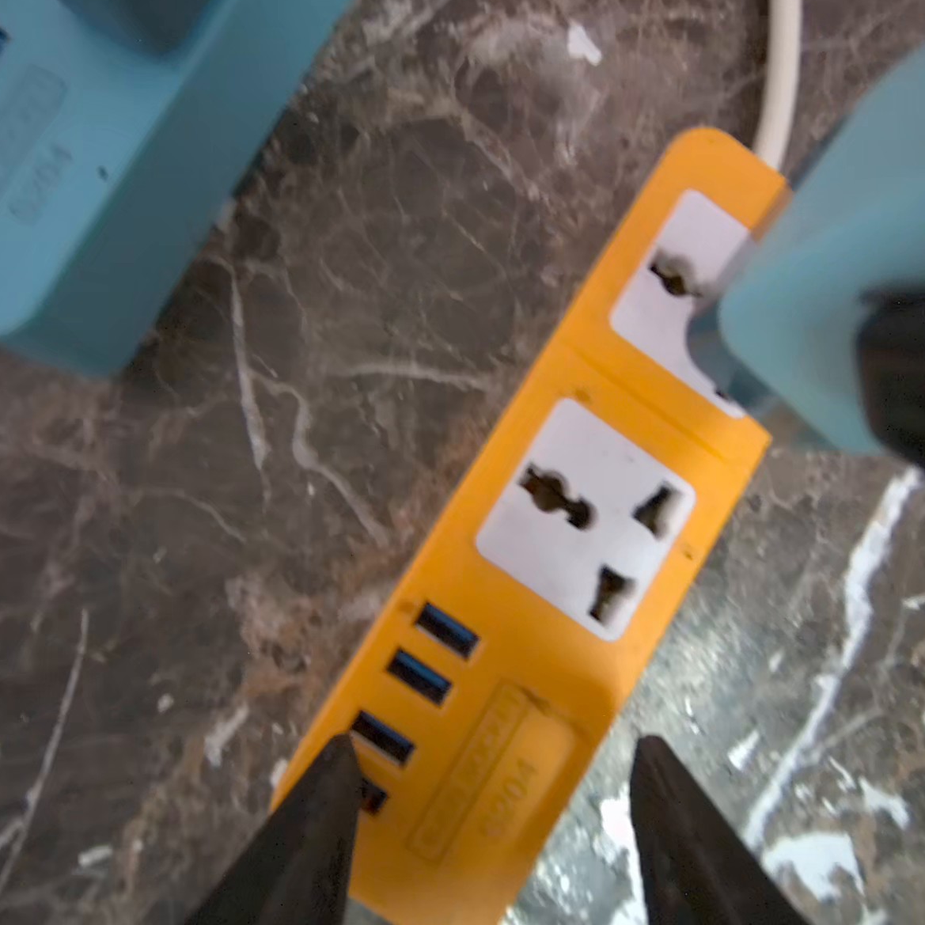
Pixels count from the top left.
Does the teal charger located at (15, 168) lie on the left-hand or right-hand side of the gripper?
left
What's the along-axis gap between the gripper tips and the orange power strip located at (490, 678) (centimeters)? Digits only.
1.1
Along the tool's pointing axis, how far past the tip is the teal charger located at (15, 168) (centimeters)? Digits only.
4.8
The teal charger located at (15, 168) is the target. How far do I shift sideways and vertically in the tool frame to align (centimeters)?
8.9 to the left, then 8.9 up
